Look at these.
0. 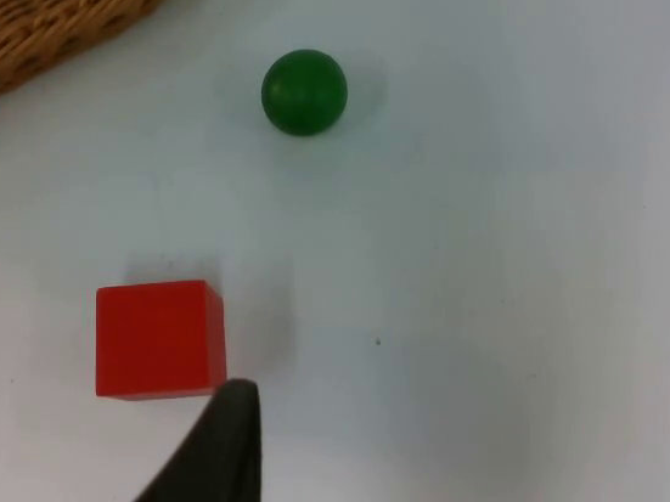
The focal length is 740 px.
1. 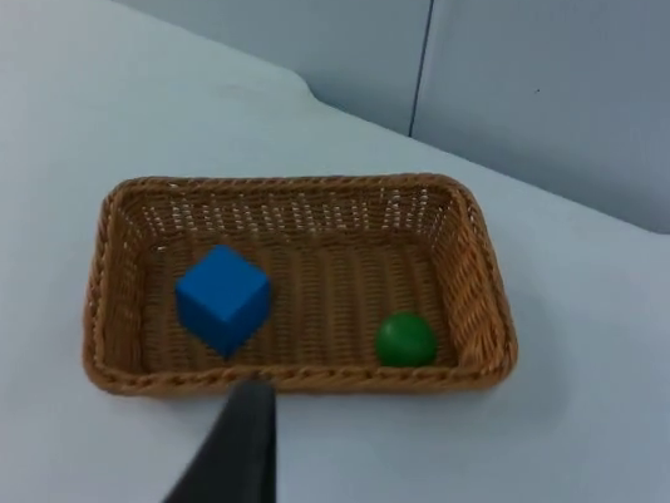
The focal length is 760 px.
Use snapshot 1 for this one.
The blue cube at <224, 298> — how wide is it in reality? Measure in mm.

72 millimetres.

